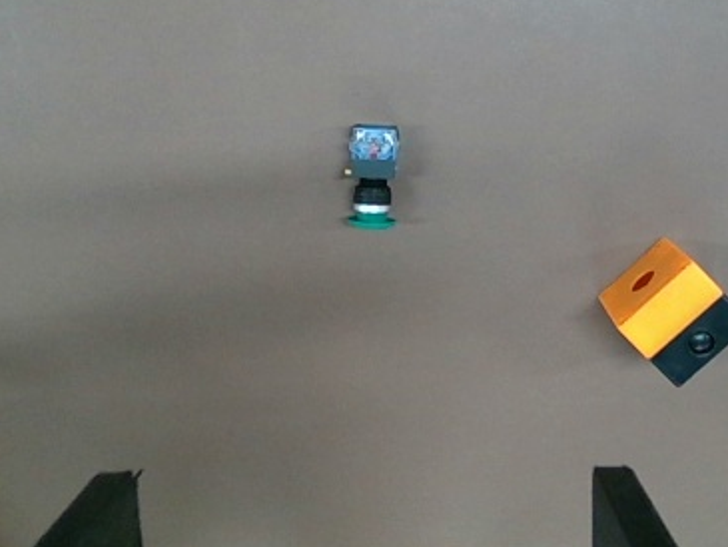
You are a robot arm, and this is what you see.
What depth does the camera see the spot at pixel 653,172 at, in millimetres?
roughly 583 mm

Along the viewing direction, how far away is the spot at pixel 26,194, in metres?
roughly 0.637 m

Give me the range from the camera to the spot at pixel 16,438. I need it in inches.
roughly 27.6 in

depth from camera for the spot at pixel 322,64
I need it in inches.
roughly 23.0 in

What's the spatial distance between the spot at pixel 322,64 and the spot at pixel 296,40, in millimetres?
roughly 27 mm

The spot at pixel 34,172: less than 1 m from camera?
yes

